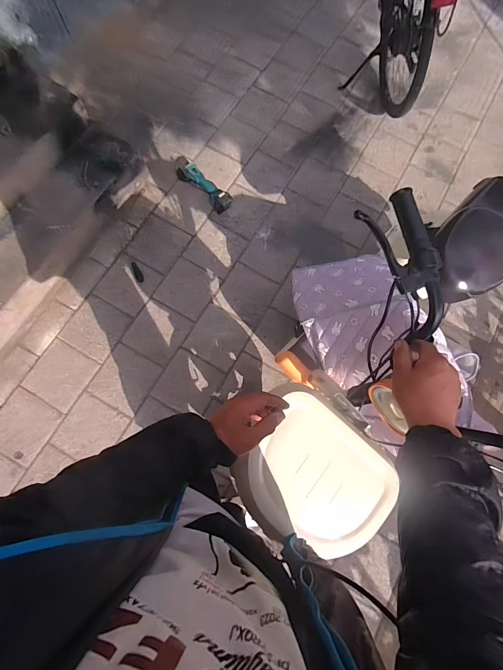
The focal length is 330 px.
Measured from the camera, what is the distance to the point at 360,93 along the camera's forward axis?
187.1cm

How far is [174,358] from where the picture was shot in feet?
4.838

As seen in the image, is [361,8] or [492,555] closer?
[492,555]

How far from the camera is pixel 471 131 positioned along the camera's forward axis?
6.093 feet

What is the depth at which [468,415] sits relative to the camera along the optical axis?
0.722m

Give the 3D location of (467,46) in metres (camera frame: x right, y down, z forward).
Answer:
(1.280, -1.715, 1.934)

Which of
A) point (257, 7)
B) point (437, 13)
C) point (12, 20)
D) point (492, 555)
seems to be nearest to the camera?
point (492, 555)

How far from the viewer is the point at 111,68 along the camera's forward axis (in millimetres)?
1812

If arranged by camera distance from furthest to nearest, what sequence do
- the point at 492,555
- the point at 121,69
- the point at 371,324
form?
1. the point at 121,69
2. the point at 371,324
3. the point at 492,555

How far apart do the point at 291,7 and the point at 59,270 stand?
2.153m

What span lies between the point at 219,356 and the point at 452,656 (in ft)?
4.152

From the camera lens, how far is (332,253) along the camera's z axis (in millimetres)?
1649

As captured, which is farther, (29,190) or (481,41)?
(481,41)

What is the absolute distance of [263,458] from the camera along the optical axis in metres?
0.660

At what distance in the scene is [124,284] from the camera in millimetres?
1556

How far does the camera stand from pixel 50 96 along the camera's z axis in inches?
53.67

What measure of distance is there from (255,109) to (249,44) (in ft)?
1.525

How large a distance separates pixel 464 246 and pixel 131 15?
2.181 m

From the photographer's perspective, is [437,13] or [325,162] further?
[325,162]

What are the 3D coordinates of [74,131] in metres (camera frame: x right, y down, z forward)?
(-0.769, -0.884, 1.417)

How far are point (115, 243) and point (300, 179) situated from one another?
1014 mm

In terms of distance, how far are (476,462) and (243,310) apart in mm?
1249

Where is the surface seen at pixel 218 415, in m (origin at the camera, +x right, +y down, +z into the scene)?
(-0.050, 0.124, 0.501)
